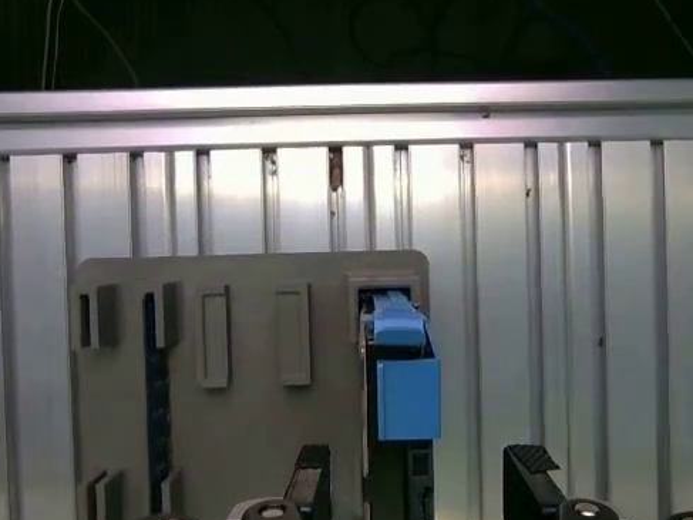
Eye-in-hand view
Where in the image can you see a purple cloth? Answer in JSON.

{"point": null}

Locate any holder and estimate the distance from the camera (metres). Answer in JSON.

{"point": [244, 470], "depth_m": 0.34}

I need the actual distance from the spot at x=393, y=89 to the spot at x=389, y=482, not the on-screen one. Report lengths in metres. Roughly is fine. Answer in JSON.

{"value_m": 0.23}

